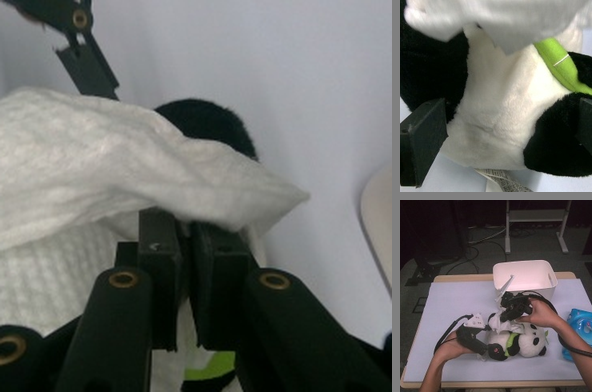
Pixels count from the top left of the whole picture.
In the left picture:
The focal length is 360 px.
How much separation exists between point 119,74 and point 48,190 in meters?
0.203

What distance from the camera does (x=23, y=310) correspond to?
3.41 inches

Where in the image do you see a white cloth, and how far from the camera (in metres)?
(64, 172), 0.086 metres

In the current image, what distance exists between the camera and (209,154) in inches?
3.85

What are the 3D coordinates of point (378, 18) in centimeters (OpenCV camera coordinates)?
(14.1, -14.0, 30.3)

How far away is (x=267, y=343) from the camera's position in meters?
0.060

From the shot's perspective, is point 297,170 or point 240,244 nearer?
point 240,244

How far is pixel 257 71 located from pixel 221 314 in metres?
0.240

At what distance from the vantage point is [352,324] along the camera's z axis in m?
0.249

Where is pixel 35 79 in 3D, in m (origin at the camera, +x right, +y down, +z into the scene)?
(-0.123, -0.090, 0.257)

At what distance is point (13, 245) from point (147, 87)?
203 millimetres

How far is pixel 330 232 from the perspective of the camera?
0.855 feet

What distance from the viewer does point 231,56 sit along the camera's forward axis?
0.281 meters

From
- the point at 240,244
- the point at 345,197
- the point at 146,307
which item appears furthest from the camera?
the point at 345,197

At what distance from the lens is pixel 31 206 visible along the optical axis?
0.286ft

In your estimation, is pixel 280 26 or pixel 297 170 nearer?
pixel 297 170

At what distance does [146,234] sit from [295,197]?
0.140 feet

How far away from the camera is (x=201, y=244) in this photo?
8.4 cm
